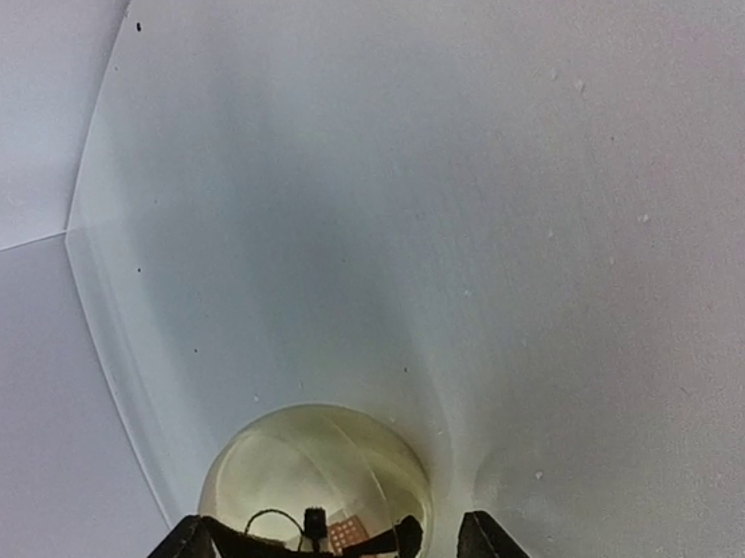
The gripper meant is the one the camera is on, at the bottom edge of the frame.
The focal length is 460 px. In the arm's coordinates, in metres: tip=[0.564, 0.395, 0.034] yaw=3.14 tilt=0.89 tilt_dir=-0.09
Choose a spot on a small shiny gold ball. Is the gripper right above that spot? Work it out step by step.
Small shiny gold ball: at (317, 505)
Spot straight below the gripper: (336, 540)
Gap right in the picture ≈ -0.002 m
Gap up in the picture ≈ 0.013 m
Picture right, in the arm's axes = (cos(yaw), sin(yaw)) = (cos(3.14), sin(3.14)) = (-1.000, 0.002)
Picture up, in the arm's axes = (-sin(yaw), cos(yaw)) = (-0.002, -1.000)
Move = gap right × picture right + gap up × picture up = -0.002 × (-1.000, 0.002) + 0.013 × (-0.002, -1.000) = (0.002, -0.013) m
Goal = tip + move = (0.564, 0.395) + (0.002, -0.013) = (0.566, 0.382) m
Distance to move = √(0.002² + (-0.013)²) = 0.013 m
Lined up (within 0.02 m)? 0.013 < 0.02, so yes
